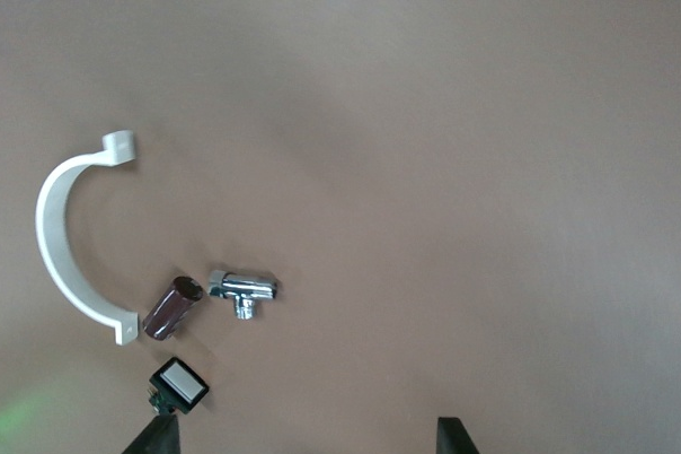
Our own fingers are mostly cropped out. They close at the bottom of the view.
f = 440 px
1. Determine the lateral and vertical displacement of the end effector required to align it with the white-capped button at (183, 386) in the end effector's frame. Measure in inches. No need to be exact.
You'd move 5 in left and 3 in down.
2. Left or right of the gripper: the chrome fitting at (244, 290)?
Left, no doubt.
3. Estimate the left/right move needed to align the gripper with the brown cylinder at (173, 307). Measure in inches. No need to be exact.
Probably 5 in left.
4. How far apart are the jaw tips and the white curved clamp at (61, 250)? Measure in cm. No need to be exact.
Something like 38 cm.
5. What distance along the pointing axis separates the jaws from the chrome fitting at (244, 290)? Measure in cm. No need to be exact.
That'd be 21 cm.
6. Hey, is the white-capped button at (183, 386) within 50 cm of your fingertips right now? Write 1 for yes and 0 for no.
1
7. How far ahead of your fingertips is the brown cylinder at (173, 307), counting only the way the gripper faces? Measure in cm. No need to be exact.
23 cm more.
